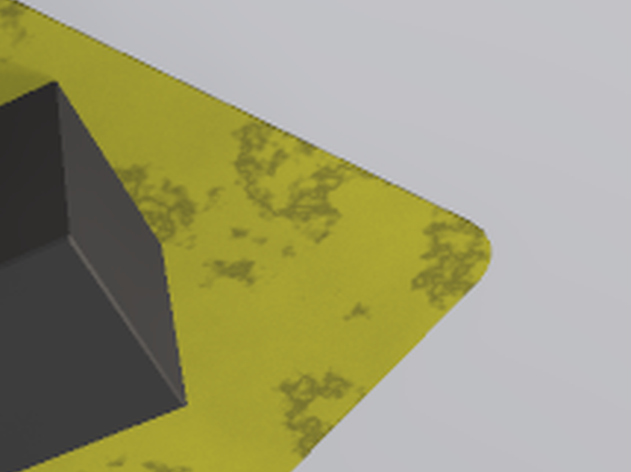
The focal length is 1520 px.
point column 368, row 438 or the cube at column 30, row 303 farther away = point column 368, row 438
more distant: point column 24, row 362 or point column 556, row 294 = point column 556, row 294
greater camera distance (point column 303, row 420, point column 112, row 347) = point column 303, row 420
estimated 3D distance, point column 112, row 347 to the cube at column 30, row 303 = 1.7 cm
